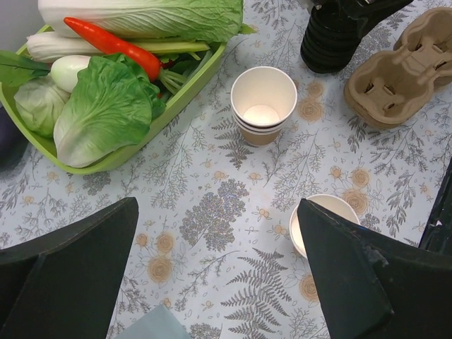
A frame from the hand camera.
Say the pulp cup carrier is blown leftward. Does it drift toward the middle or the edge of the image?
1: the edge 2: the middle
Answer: 2: the middle
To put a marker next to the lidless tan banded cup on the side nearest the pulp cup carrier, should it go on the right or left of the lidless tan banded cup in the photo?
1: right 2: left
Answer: 1: right
